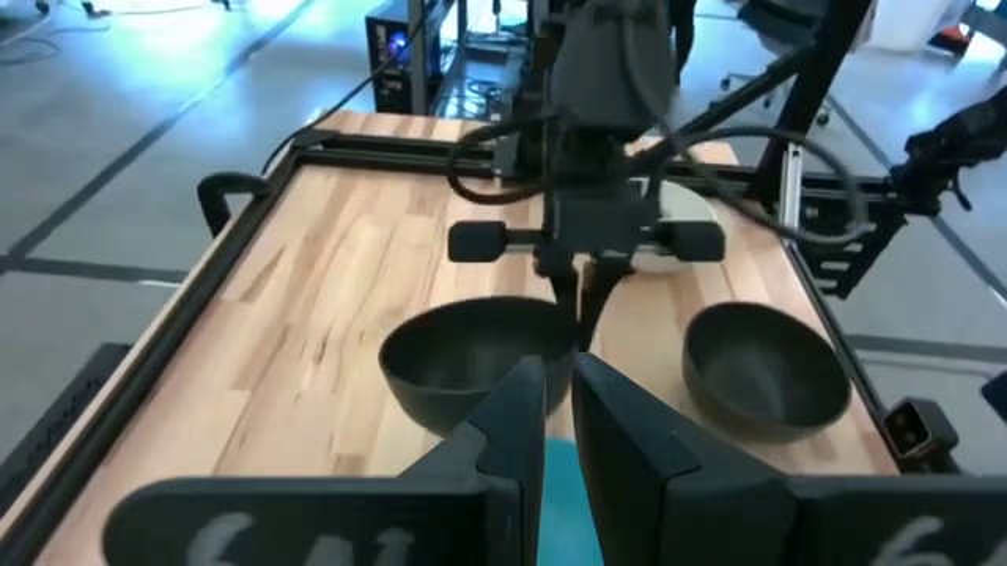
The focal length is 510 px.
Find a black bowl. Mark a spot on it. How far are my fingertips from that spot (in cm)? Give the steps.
Where the fingertips would meet: at (556, 377), depth ≈ 11.0 cm
Black bowl: at (767, 382), depth ≈ 52.2 cm
Ahead = object depth − fingertip depth = 52.2 − 11.0 = 41.2 cm
Right of the fingertips ≈ 25.6 cm
Down from the fingertips ≈ 7.8 cm
Total distance = √(ahead² + right² + down²) = √(41.2² + 25.6² + 7.8²) = 49.1 cm
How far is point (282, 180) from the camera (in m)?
0.75
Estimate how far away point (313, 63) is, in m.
3.29
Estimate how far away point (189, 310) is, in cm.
55.3
